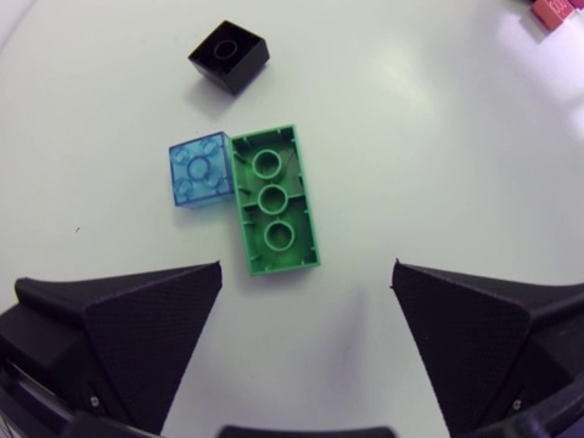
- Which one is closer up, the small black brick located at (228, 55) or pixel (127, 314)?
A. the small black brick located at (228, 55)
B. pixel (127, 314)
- B. pixel (127, 314)
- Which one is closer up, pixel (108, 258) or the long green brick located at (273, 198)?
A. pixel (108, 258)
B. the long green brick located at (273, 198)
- B. the long green brick located at (273, 198)
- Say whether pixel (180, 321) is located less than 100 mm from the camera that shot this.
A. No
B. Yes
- B. Yes
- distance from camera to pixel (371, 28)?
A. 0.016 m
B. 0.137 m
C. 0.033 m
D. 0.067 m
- B. 0.137 m
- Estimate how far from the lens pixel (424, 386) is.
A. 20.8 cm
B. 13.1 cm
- B. 13.1 cm
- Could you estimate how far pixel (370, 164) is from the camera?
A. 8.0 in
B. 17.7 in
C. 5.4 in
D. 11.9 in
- C. 5.4 in
